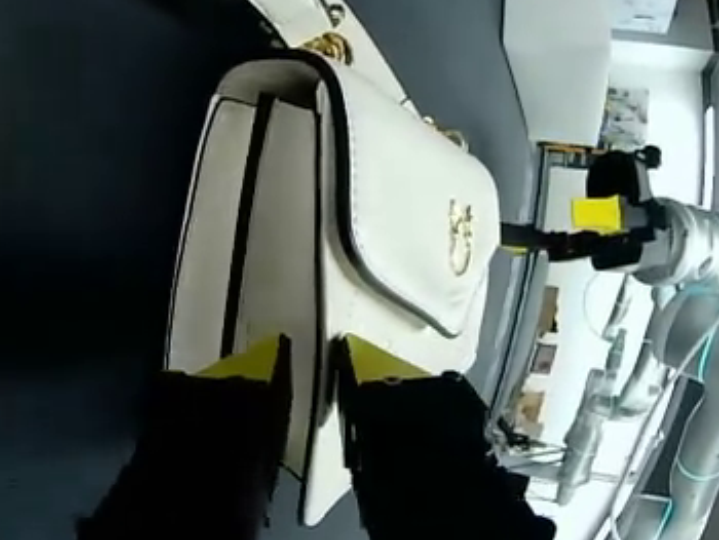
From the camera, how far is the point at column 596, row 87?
501 mm
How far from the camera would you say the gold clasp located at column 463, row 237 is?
181 mm
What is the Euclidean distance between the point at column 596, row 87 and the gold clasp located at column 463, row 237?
487 mm
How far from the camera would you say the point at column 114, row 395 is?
117 mm
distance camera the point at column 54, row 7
72 mm
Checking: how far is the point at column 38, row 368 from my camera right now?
93 mm
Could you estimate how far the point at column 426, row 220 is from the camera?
150 mm
